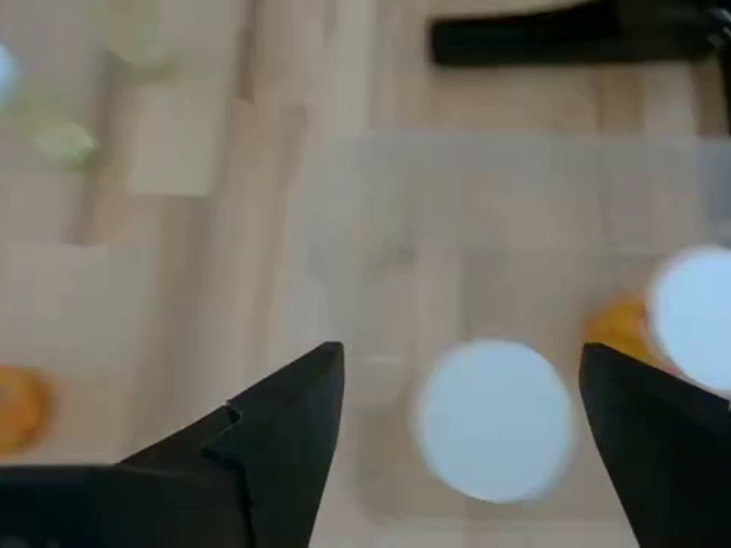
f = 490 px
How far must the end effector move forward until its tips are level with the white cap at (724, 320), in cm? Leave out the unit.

3.7

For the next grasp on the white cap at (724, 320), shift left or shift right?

right

